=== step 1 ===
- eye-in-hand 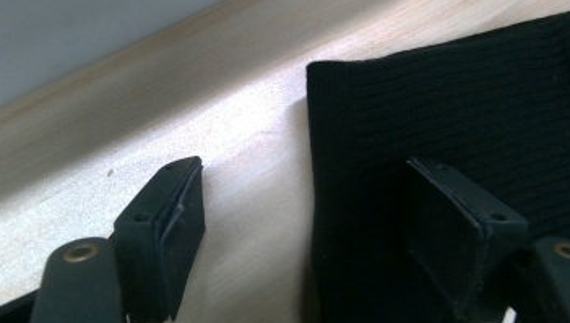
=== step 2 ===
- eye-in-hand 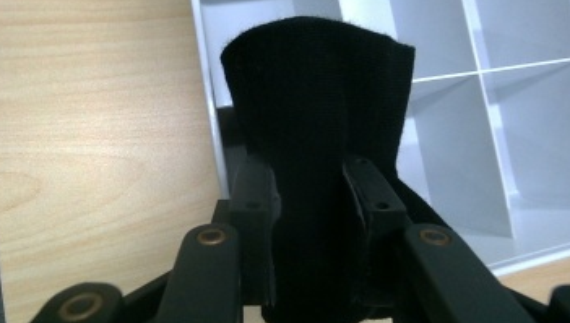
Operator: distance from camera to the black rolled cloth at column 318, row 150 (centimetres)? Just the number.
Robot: 9.4
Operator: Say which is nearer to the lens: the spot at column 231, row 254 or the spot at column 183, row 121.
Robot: spot at column 231, row 254
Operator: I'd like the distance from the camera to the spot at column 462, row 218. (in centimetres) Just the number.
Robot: 18.3
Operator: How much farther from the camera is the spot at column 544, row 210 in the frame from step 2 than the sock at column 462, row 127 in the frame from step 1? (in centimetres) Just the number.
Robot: 9.6
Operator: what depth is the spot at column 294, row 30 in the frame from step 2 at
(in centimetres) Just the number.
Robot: 8.7
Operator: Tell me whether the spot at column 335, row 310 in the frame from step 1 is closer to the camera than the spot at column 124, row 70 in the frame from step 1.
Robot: yes
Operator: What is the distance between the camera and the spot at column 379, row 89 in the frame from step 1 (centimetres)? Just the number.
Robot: 9.7
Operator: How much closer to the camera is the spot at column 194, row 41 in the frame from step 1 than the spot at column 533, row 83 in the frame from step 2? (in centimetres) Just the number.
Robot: 8.7
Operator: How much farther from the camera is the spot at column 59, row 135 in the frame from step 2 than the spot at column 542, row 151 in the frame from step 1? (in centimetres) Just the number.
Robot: 6.9
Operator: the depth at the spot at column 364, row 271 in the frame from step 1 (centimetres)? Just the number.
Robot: 9.1
